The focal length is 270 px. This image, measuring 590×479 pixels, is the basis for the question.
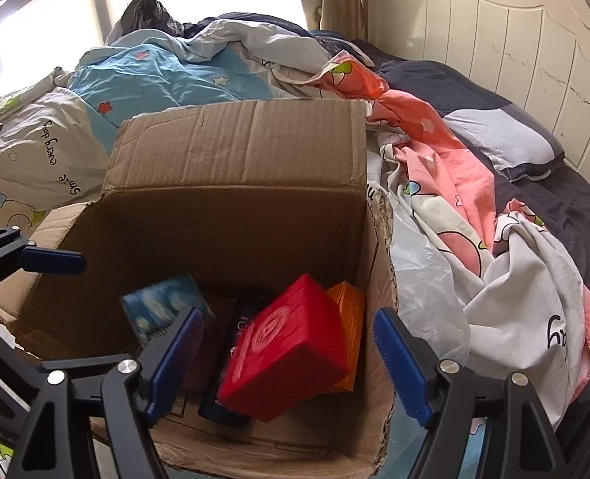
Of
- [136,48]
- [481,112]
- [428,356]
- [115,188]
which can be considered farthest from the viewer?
[481,112]

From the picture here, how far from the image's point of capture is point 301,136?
18.3 cm

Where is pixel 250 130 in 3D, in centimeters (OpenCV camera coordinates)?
(-3.3, -8.2, 18.9)

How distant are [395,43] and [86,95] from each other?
129.0 cm

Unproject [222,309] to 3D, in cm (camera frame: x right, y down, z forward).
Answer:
(-7.7, 7.5, 27.6)

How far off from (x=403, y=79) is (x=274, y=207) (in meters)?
0.728

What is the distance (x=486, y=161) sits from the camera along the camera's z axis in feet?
1.515

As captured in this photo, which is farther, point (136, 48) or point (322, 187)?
point (136, 48)

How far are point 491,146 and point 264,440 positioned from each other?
0.666 meters

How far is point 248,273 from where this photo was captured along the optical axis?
0.249 meters

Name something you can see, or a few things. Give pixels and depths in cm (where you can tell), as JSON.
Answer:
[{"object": "red box", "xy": [285, 348]}, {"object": "open cardboard box", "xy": [242, 185], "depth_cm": 18.1}, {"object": "orange box", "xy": [349, 318], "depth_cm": 17.8}, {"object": "white headboard", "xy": [507, 40]}, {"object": "clear plastic bag", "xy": [423, 282]}]

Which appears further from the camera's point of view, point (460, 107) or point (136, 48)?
point (460, 107)

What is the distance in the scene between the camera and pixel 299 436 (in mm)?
192

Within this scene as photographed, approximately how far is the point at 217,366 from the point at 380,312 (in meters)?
0.182

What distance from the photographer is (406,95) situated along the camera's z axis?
0.438 metres

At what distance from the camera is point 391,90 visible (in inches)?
17.89

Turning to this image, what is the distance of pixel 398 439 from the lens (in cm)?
17.8

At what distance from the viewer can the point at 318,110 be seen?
187 mm
